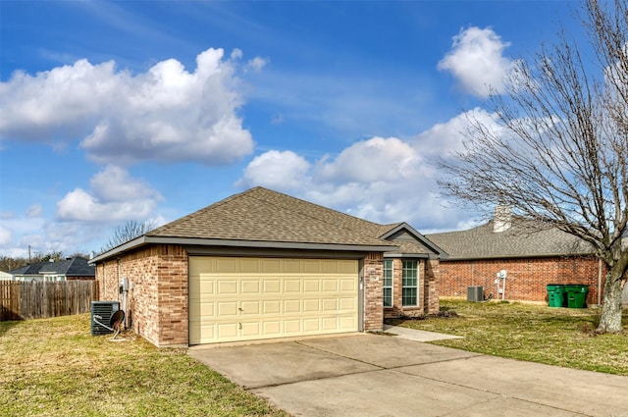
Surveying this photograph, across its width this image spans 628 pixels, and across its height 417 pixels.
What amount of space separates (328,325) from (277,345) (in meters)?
2.27

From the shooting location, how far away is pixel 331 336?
13.6 meters

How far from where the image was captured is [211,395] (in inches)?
294

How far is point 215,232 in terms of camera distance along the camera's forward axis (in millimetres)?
12344

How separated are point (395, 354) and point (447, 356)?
3.65ft

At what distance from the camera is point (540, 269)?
2658 centimetres

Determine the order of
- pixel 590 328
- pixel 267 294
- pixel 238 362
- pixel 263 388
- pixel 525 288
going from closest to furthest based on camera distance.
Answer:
pixel 263 388, pixel 238 362, pixel 267 294, pixel 590 328, pixel 525 288

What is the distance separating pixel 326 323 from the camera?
13898mm

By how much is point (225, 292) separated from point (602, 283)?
65.1 feet

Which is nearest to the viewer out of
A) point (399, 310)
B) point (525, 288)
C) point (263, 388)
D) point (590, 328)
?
point (263, 388)

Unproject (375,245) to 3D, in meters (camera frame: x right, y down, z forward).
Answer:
(1.74, 1.06, 14.20)

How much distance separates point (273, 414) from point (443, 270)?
27569mm

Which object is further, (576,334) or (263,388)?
(576,334)

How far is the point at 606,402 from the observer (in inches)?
287

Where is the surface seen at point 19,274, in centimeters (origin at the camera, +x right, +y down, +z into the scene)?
(-2378, 530, 4034)

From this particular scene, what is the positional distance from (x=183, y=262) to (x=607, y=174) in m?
11.8

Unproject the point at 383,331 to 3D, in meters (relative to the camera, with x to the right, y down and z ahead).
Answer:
(2.05, 3.63, 14.82)

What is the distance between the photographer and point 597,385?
8.35 metres

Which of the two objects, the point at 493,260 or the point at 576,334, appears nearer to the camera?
the point at 576,334

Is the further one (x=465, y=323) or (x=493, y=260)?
(x=493, y=260)

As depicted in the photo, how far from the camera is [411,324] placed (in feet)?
56.0

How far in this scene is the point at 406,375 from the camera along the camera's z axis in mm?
8977

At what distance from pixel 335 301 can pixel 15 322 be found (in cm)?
1346
